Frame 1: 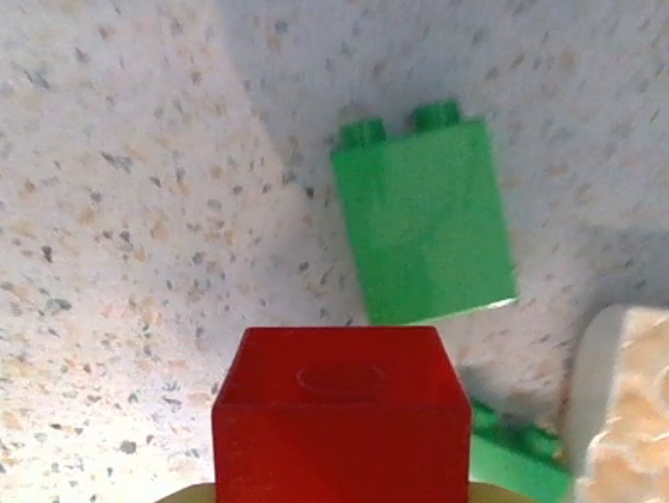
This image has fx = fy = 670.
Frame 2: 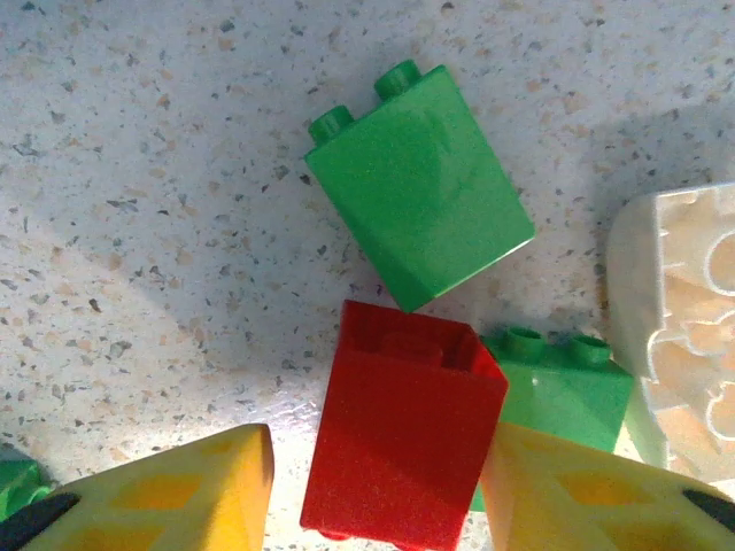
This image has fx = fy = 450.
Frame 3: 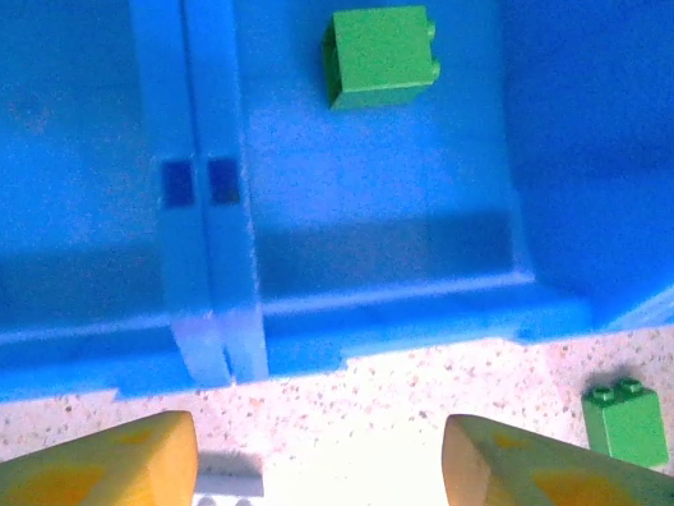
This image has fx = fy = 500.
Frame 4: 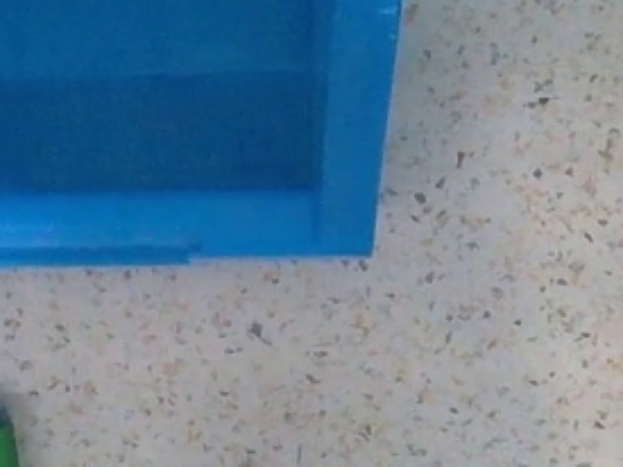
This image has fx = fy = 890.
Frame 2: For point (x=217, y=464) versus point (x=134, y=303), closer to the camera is point (x=217, y=464).
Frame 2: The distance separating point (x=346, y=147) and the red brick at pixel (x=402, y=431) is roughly 0.054m.
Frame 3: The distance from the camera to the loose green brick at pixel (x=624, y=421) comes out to 0.250m.
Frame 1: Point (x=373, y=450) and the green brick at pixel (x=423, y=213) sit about 0.065m from each other.
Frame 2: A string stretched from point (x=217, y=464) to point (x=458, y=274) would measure 0.056m.
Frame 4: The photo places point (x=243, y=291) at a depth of 0.251m.
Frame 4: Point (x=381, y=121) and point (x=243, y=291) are 0.101m apart.
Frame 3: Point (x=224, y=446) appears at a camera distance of 0.229m.
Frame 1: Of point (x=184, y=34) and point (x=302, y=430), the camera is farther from point (x=184, y=34).
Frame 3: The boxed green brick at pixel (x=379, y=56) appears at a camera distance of 0.199m.
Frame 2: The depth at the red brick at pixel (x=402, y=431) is 0.081m.
